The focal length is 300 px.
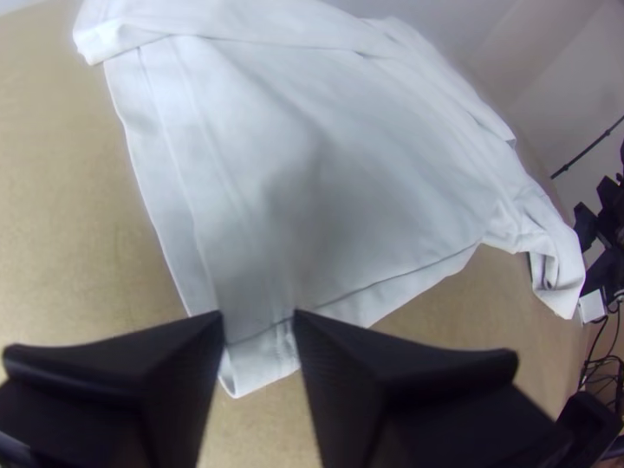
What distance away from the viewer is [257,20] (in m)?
0.230

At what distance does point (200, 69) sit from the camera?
18.1cm

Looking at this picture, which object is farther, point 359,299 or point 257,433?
point 359,299

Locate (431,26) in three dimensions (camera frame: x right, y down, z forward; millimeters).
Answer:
(383, -601, 677)

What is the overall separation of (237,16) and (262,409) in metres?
0.298

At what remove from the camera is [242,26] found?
0.716 ft

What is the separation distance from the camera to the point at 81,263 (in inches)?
4.09

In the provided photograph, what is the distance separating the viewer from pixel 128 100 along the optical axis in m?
0.151

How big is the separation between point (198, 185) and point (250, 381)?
100 mm

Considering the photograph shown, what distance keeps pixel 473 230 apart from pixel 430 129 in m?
0.140

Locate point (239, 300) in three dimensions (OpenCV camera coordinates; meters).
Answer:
(-0.030, 0.028, 0.123)

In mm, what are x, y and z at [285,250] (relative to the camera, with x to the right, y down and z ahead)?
(-13, 8, 150)

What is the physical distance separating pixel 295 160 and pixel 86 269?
0.130 meters

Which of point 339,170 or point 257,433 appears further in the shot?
point 339,170

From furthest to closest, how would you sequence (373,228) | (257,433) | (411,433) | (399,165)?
1. (399,165)
2. (373,228)
3. (257,433)
4. (411,433)

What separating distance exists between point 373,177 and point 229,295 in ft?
0.431

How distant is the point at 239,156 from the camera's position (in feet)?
0.531

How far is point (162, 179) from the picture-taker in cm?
14.0

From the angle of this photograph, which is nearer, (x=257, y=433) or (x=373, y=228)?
(x=257, y=433)

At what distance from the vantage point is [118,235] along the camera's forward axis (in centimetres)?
11.7

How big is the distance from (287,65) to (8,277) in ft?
0.854

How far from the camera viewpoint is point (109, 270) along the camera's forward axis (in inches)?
4.30

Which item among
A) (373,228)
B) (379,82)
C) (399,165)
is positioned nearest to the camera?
(373,228)
